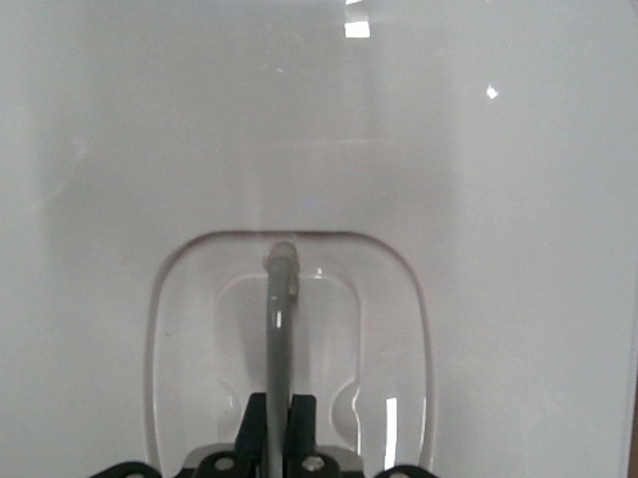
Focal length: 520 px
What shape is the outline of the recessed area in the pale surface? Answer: A rounded square
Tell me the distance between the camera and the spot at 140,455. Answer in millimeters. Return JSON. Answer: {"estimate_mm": 185}
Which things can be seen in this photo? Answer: A glossy pale surface with a molded recess, a grey rod, and black gripper parts at the bottom edge are in view.
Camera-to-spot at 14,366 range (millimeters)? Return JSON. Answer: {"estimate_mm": 177}
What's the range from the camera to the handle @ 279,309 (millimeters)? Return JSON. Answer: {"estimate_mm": 164}
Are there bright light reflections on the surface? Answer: Yes, several bright white reflections show on it.
